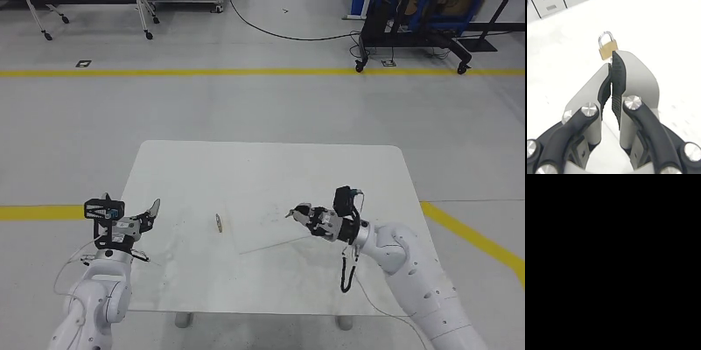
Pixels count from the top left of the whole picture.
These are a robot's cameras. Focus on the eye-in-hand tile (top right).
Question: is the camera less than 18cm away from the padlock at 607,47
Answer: No.

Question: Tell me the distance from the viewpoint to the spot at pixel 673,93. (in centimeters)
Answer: Estimated at 29.1cm.

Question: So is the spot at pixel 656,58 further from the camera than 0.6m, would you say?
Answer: No.

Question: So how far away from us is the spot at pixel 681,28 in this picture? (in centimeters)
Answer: Its depth is about 39.2cm.

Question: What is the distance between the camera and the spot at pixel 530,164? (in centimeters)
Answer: 6.7cm, roughly.

